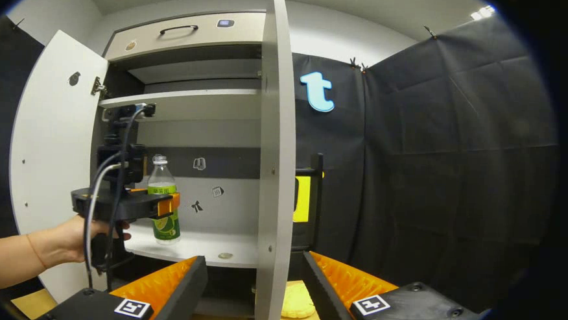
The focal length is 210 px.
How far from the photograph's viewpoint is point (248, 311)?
1.423 ft

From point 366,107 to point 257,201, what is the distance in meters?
0.905

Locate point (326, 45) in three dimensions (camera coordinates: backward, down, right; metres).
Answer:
(-1.282, -0.931, 0.344)

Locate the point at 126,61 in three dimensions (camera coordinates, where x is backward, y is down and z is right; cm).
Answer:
(-41.6, -33.9, -44.5)

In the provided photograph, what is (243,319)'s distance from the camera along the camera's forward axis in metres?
0.428

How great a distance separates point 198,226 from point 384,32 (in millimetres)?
2470

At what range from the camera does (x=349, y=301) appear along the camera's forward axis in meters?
0.076

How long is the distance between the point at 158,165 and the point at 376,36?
2.165 meters

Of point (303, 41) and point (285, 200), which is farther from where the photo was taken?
point (303, 41)

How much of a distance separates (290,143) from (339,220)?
1035 mm

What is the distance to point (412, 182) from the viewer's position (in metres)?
0.835

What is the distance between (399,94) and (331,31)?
939 mm

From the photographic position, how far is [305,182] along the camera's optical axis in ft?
3.484

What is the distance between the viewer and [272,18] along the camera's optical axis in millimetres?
228

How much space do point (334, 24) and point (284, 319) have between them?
217.1 cm

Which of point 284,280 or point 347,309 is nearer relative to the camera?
point 347,309

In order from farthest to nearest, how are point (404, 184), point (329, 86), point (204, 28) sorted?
point (329, 86) → point (404, 184) → point (204, 28)

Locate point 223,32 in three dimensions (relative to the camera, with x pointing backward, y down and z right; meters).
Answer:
(-0.435, -0.383, -0.142)

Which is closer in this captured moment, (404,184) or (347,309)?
(347,309)

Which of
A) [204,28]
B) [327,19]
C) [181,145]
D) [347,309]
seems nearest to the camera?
[347,309]

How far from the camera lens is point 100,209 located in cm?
18.8

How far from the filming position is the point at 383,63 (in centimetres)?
101.2

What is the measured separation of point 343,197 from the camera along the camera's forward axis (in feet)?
3.622
